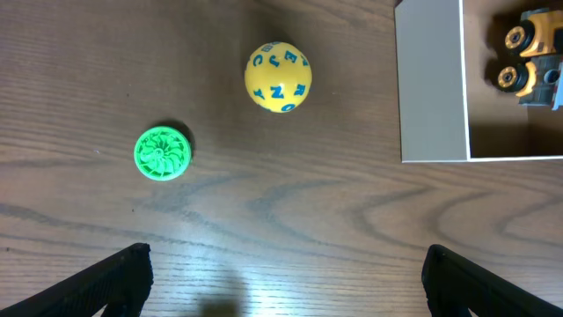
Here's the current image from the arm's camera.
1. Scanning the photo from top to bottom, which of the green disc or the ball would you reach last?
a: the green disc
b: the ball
a
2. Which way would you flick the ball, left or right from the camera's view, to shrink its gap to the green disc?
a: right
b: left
b
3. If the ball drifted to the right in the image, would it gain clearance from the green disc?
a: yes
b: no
a
